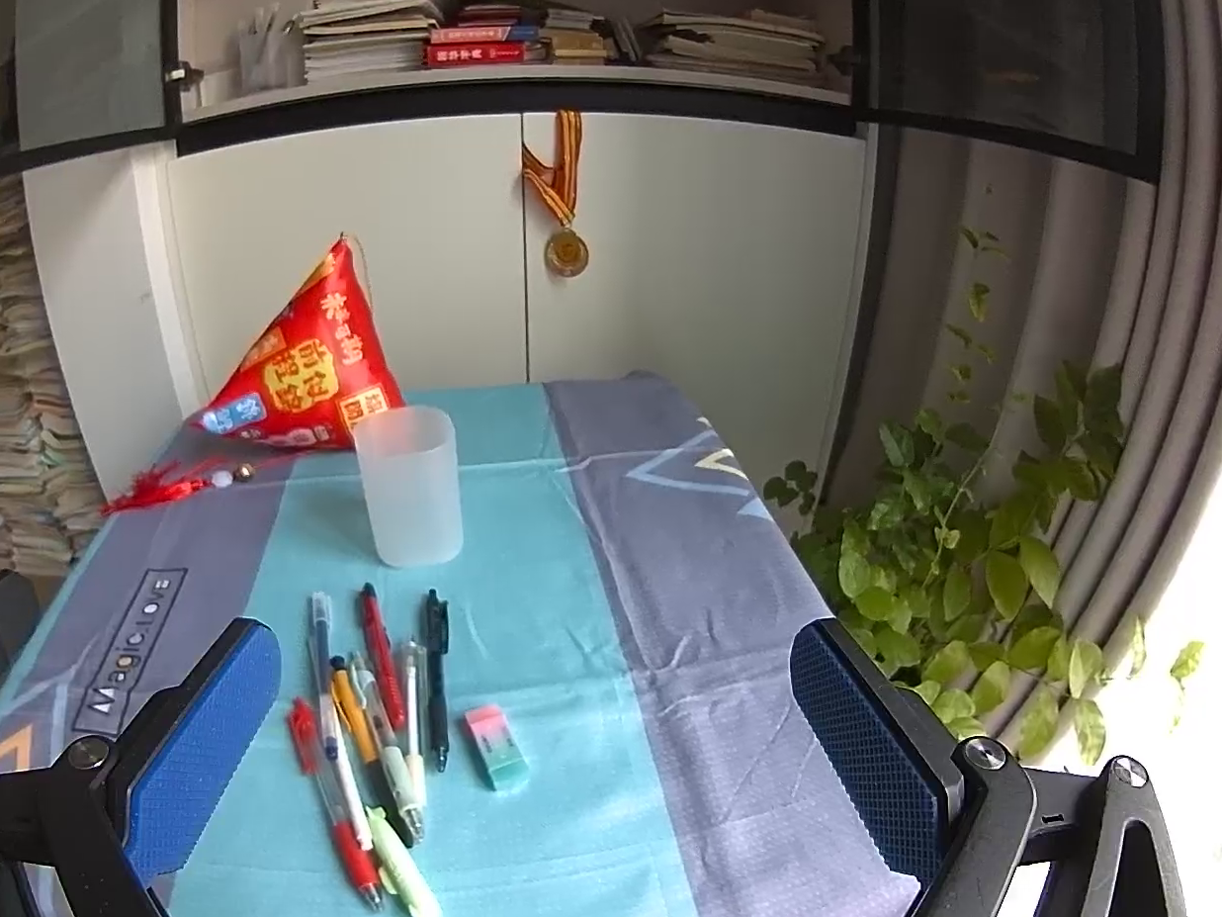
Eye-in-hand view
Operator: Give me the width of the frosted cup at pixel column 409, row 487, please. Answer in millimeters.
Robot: 66 millimeters
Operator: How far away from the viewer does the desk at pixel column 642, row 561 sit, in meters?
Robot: 0.431 meters
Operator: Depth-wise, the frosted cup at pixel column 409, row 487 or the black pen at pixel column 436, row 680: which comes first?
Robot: the black pen
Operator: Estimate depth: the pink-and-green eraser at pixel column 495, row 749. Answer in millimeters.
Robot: 286 millimeters
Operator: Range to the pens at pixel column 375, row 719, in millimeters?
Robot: 301 millimeters
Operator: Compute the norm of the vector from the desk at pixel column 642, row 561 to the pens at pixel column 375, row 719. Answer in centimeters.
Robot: 21.9 centimeters
